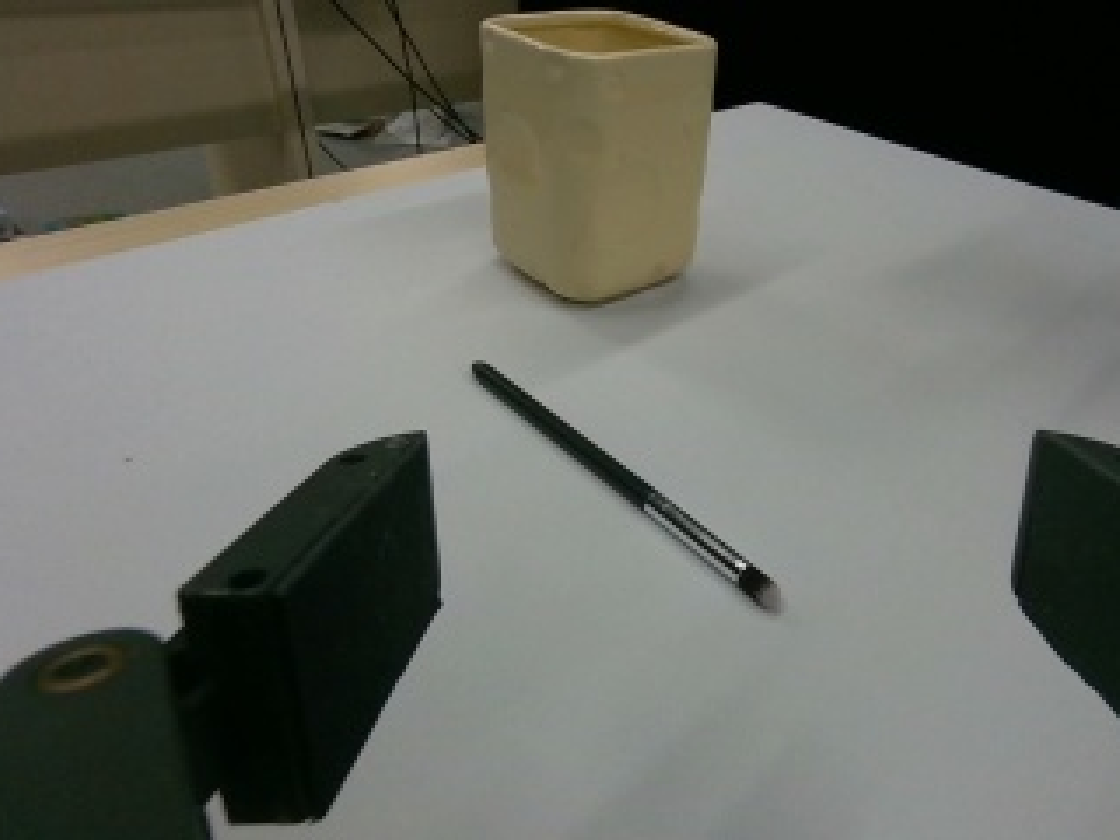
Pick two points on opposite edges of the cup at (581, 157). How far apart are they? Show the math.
Real size ≈ 9.6 cm
Edges: (488, 157), (705, 157)
Size in pixels = 705 - 488 = 217 px
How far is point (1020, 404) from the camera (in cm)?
31.9
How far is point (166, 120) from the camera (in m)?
1.35
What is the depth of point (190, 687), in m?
0.07
